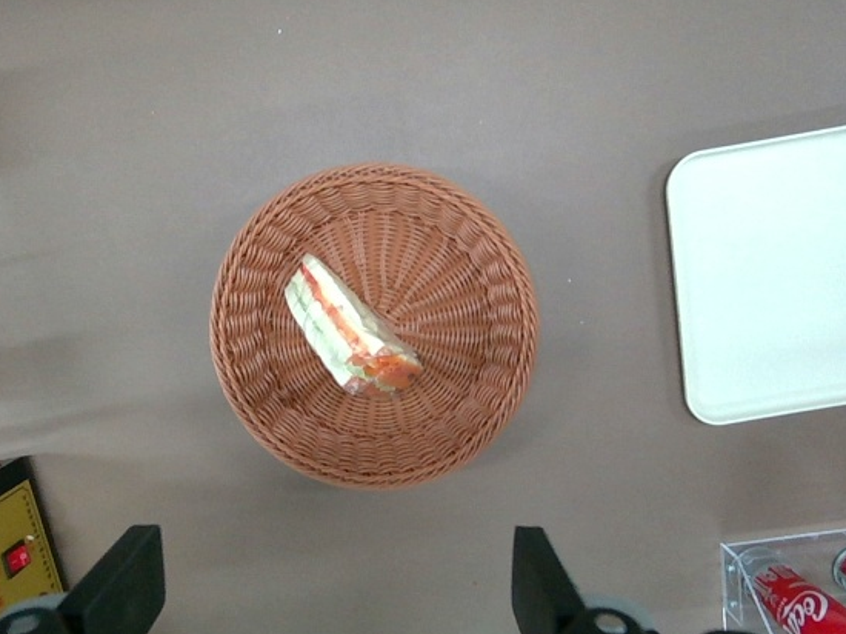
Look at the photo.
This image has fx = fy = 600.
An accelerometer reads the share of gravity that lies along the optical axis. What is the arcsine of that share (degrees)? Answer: around 83 degrees
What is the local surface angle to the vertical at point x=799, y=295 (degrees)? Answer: around 89 degrees
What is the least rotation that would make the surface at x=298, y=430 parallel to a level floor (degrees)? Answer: around 59 degrees
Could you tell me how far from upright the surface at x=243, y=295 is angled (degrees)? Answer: around 32 degrees
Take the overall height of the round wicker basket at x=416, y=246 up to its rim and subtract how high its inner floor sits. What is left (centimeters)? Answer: around 4 cm
